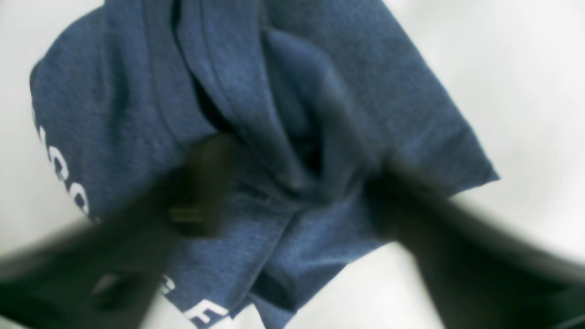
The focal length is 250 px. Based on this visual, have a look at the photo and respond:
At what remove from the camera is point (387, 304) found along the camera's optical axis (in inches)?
7.51

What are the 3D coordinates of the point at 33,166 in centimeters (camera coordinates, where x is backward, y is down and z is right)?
(-22.2, 0.1, -23.3)

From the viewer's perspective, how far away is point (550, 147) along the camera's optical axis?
0.184 metres

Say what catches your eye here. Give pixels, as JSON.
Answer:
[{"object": "T-shirt", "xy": [284, 92]}]

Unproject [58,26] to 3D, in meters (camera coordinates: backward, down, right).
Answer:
(-0.222, -0.125, -0.211)

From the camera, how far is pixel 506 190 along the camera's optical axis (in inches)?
7.34

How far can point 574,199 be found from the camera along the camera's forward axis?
0.182 m

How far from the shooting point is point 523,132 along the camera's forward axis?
18.6 cm

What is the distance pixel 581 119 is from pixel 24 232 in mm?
469

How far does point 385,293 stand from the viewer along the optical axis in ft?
0.627

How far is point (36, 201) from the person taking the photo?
22.1cm

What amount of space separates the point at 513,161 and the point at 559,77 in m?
0.072

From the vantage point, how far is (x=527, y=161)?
0.186 metres

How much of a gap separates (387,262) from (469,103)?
137 mm

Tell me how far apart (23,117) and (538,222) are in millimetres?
438
